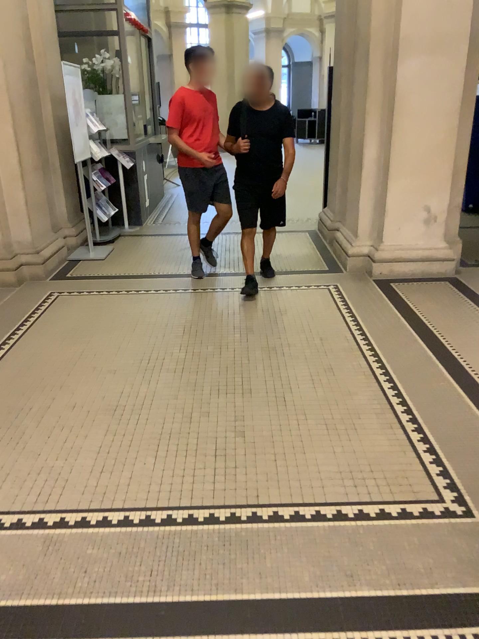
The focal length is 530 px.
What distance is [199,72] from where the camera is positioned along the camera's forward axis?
4258mm

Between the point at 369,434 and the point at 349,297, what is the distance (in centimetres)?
186

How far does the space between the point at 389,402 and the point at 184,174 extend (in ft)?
9.01

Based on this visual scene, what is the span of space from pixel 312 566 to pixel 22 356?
2.28 m

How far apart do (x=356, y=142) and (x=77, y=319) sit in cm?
282

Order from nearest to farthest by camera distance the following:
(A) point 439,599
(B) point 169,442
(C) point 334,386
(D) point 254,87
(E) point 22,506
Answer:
(A) point 439,599, (E) point 22,506, (B) point 169,442, (C) point 334,386, (D) point 254,87

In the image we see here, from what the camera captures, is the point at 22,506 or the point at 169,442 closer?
the point at 22,506

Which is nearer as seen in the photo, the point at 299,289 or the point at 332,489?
the point at 332,489

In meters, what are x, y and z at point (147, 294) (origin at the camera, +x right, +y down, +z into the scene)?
(-0.75, -0.15, 4.33)

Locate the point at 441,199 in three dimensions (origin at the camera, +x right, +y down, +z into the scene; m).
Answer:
(1.70, -0.95, 4.45)

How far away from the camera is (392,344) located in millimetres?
3324

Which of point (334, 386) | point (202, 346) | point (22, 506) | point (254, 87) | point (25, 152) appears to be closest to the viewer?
point (22, 506)

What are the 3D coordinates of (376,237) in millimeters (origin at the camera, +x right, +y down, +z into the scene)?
(1218, -663, 4668)

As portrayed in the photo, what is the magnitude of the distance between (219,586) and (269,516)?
34 cm

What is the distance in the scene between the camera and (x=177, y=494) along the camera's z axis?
2098mm

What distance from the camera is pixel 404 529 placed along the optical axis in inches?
74.6

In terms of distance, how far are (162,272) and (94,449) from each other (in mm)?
2683

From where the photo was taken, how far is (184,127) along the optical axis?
4301 mm

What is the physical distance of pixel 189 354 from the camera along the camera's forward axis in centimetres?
327

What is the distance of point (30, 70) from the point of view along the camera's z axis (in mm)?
4652

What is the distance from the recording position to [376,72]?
428 cm

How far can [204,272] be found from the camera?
15.8ft
